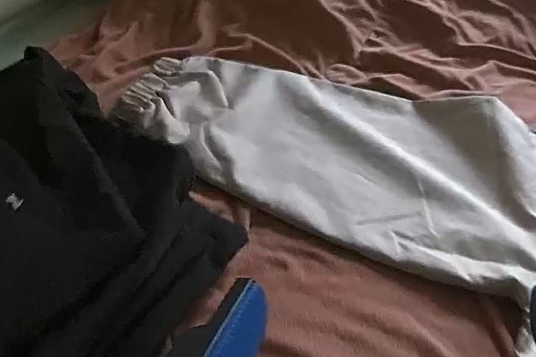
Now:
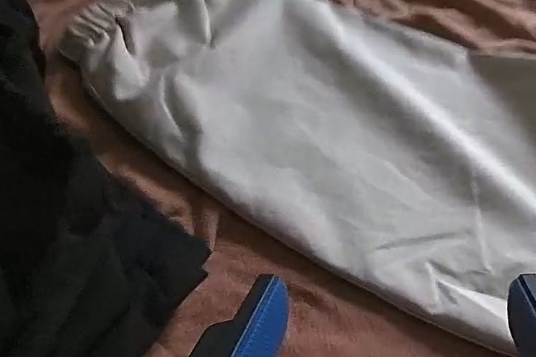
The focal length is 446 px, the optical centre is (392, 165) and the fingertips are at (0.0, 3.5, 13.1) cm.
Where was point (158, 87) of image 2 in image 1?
[199, 135]
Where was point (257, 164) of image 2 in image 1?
[271, 180]
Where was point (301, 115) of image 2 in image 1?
[296, 149]
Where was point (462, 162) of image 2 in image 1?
[411, 172]
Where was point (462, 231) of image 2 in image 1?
[414, 213]
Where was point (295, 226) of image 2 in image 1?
[300, 214]
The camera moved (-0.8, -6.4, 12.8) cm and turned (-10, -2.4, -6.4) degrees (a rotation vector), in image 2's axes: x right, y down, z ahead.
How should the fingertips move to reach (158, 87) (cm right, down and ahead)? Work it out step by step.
In image 1: (199, 135)
Lens distortion: too large to triangulate
Estimated depth: about 25.2 cm
Right of the camera: about -14.9 cm
Down from the camera: about -4.9 cm
Offset = (right, down, depth) - fingertips = (-14.9, -4.9, 25.2) - (0.0, 3.5, 13.1) = (-14.9, -8.4, 12.1) cm
Would the fingertips close on that exact spot? no
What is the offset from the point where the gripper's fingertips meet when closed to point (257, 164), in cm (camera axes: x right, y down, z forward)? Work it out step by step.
In image 1: (271, 180)
Lens distortion: small
Corrected for the turn = (271, 180) rotated by (10, 2.4, 6.4) degrees = (293, 89)
Shift in y = 89 - 164 = -75 px
Pixels from centre = 89 - 165 = -76 px
Depth = (focal length * move down - pixels from centre * move ahead) / shift = (446 * (-6.4) - (-76) * 12.8) / (-75) = (-2854.4 - (-972.8)) / (-75) = -1881.6 / (-75) = 25.1 cm
Right of the camera: about -7.8 cm
Down from the camera: about 0.0 cm
Offset = (right, down, depth) - fingertips = (-7.8, 0.0, 25.1) - (0.0, 3.5, 13.1) = (-7.8, -3.5, 12.0) cm
Would the fingertips close on that exact spot? no
